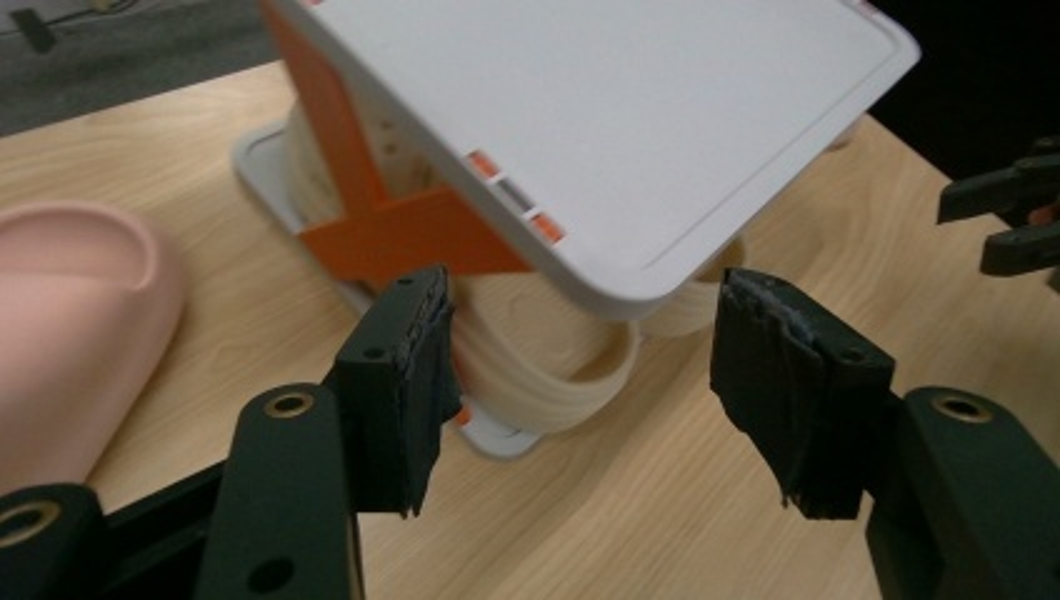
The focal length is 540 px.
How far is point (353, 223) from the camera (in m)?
0.235
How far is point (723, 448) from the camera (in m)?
0.320
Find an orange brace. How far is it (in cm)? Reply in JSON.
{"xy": [396, 233], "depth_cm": 21.0}
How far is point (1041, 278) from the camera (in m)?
0.480
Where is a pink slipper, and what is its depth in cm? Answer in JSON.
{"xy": [61, 243], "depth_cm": 27.2}
